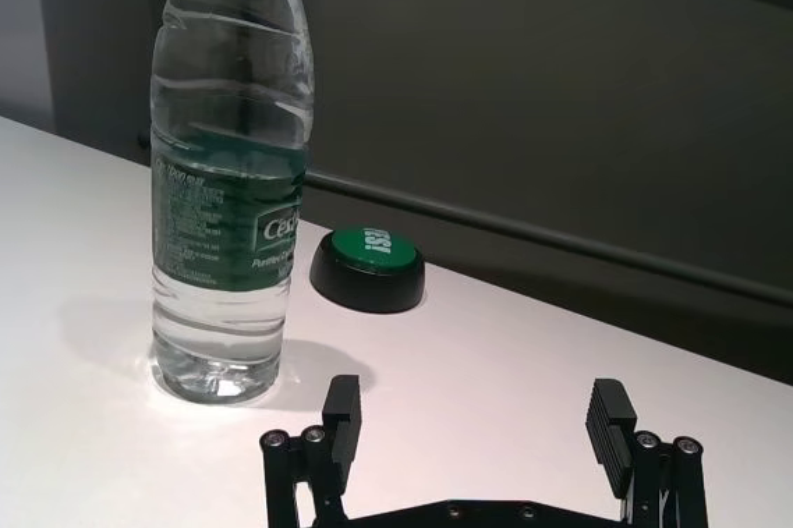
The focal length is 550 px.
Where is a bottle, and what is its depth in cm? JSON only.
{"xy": [233, 55], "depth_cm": 19.6}
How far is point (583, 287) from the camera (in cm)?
88.5
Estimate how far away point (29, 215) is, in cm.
39.5
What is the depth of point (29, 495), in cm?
21.1
